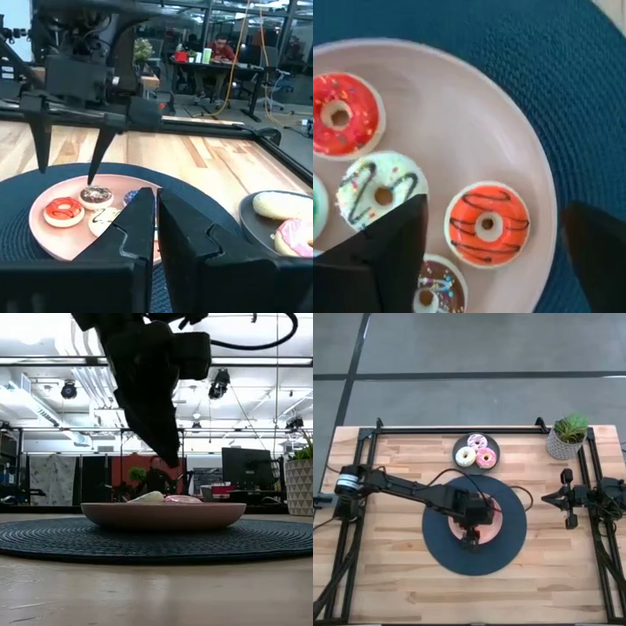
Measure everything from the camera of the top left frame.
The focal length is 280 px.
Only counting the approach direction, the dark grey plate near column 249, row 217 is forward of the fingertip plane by 25 centimetres.
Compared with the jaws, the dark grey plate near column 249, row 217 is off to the right.
